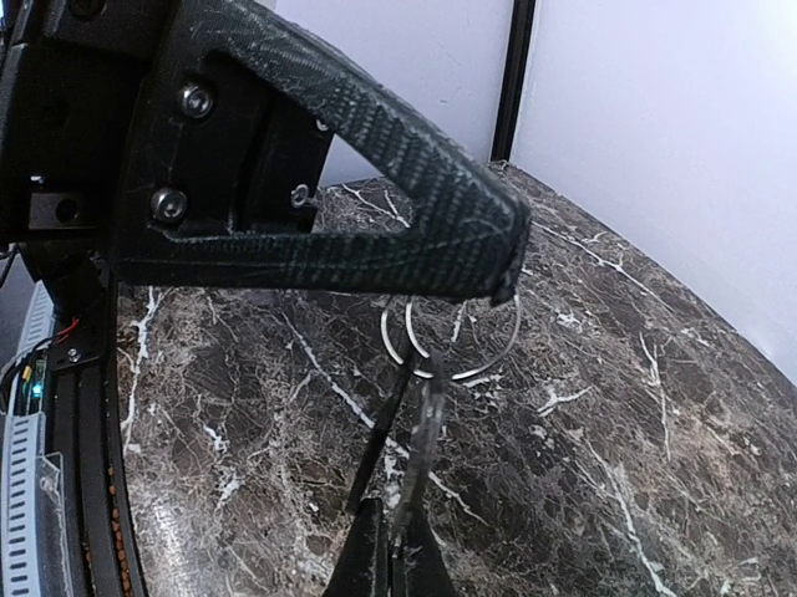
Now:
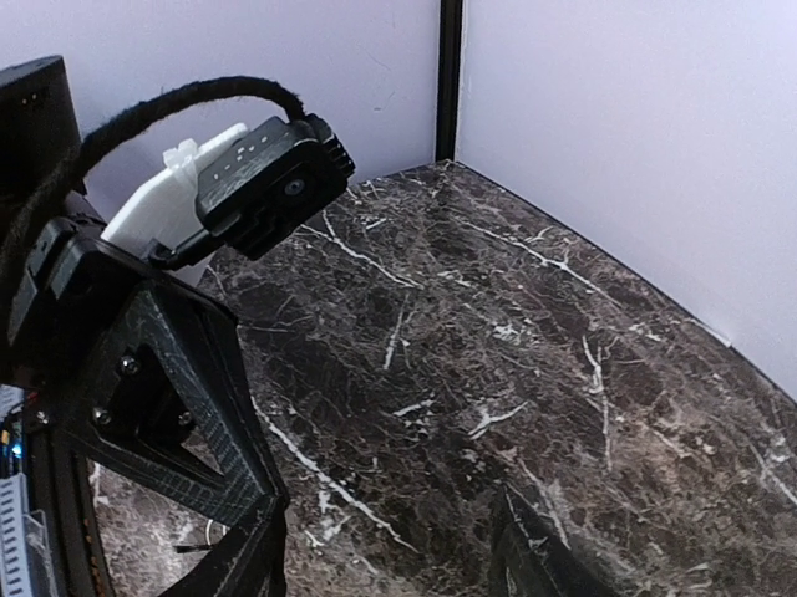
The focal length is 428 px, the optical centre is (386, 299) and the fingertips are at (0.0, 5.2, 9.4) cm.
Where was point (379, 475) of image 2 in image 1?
[448, 444]
